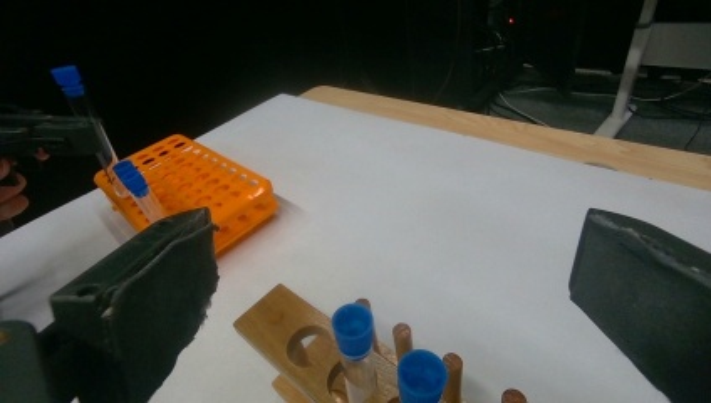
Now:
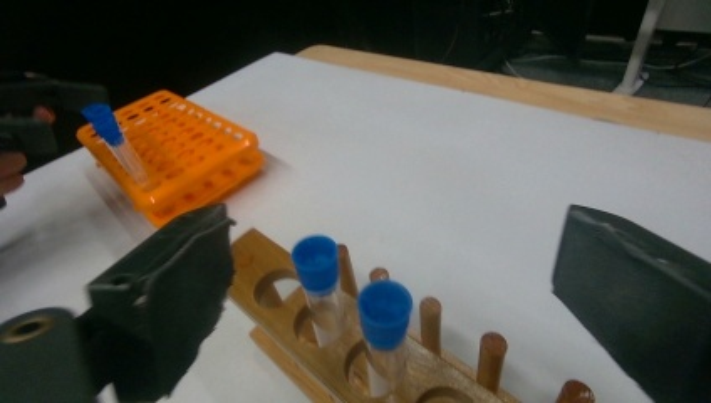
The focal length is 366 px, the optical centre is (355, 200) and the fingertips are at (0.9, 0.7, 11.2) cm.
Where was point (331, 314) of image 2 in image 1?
[363, 373]
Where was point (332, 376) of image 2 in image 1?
out of view
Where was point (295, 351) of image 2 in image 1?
out of view
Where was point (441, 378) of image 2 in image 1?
out of view
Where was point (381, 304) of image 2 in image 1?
[419, 374]
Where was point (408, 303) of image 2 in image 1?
[442, 372]
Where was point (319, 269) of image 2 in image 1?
[357, 337]
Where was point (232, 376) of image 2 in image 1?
out of view
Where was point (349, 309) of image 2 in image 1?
[379, 368]
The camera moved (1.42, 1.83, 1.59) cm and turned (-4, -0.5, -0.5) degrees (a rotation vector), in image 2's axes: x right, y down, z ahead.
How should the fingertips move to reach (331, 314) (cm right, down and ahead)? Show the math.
In image 1: (363, 373)
Lens distortion: small
Without the rotation = (363, 373) rotated by (4, 0.5, 0.5) degrees = (365, 343)
Parallax in x = 365 − 331 = 34 px
Pixels from centre = 365 − 355 = 10 px
Depth = (focal length × move right − pixels from centre × move ahead) ÷ parallax = (366 × 1.42 − 10 × 1.59) ÷ 34 = (519.72 − 15.9) ÷ 34 = 503.82 ÷ 34 = 14.8 cm
Right of the camera = (x − centre x) × depth ÷ focal length = (331 − 355) × 14.8 ÷ 366 = -1.0 cm
Down from the camera = (y − centre y) × depth ÷ focal length = (314 − 200) × 14.8 ÷ 366 = 4.6 cm
Offset = (right, down, depth) − fingertips = (-1.0, 4.6, 14.8) − (0.9, 0.7, 11.2) = (-1.9, 3.9, 3.6) cm
Would closing now pinch that exact spot? no
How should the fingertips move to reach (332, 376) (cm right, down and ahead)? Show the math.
In image 1: out of view, so can't triangulate
Depth by eye ≈ 13.5 cm
Right of the camera = (x − centre x) × depth ÷ focal length = (332 − 355) × 13.5 ÷ 366 = -0.8 cm
Down from the camera = (y − centre y) × depth ÷ focal length = (376 − 200) × 13.5 ÷ 366 = 6.5 cm
Offset = (right, down, depth) − fingertips = (-0.8, 6.5, 13.5) − (0.9, 0.7, 11.2) = (-1.7, 5.8, 2.3) cm
Would closing now pinch that exact spot? no
